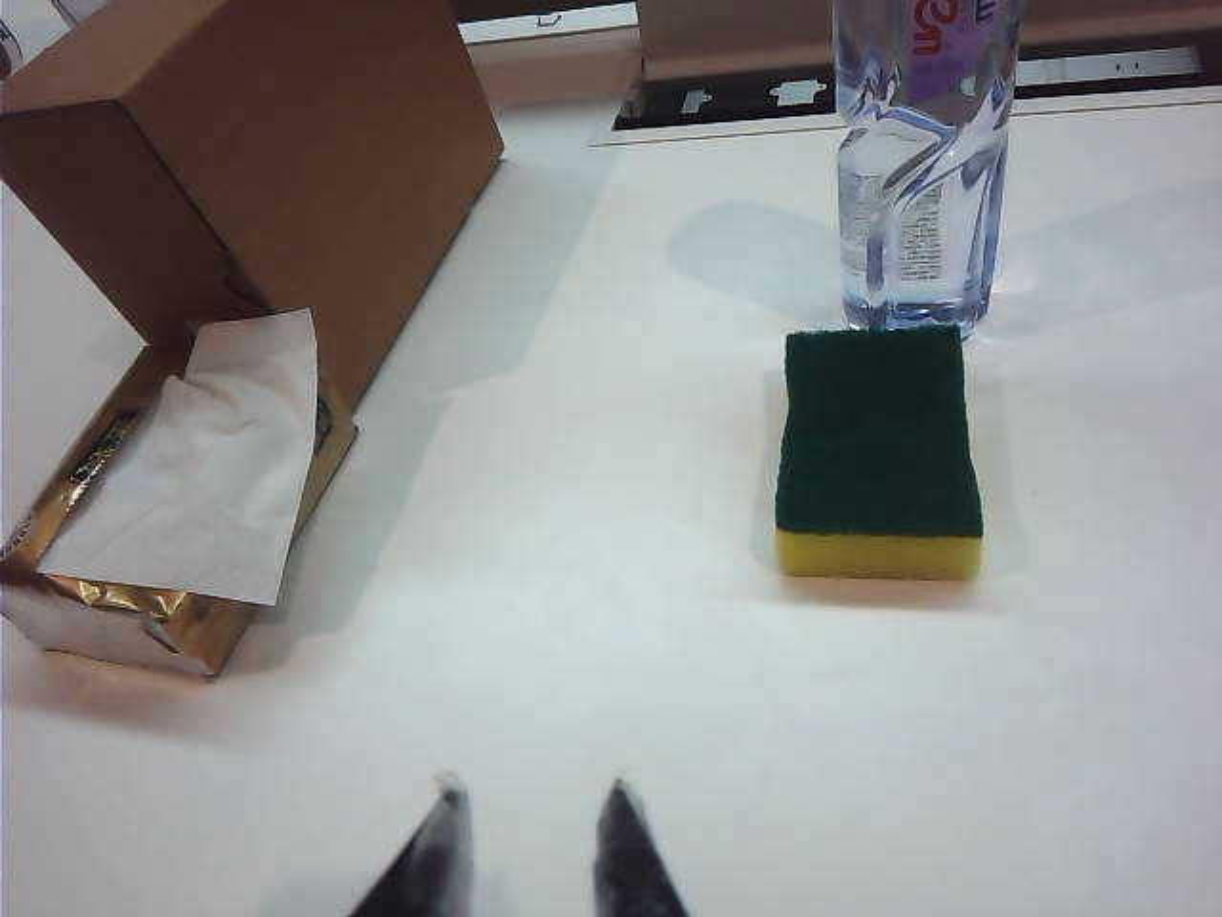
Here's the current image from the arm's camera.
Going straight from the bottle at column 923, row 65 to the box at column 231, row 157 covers 267 mm.
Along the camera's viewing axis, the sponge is 313 mm out.
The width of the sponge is 66 mm.
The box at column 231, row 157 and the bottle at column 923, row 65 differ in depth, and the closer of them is the bottle.
